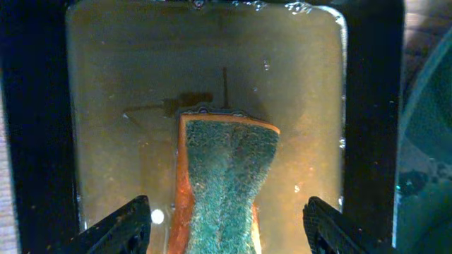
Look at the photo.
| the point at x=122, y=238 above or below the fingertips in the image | below |
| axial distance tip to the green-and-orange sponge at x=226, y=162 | 0.027 m |
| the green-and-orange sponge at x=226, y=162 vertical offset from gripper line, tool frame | 0.004 m up |
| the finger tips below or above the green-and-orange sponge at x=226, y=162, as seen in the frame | below |
